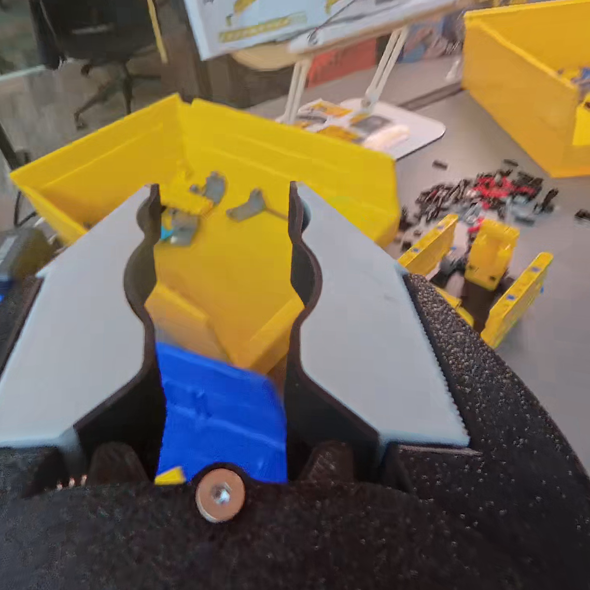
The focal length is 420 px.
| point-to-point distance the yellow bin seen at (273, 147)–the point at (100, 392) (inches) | 14.8 |
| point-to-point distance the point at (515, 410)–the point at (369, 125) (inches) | 21.6 |
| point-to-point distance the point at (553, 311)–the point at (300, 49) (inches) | 12.2 |
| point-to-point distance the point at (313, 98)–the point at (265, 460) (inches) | 23.1 |
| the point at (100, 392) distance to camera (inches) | 2.7 |
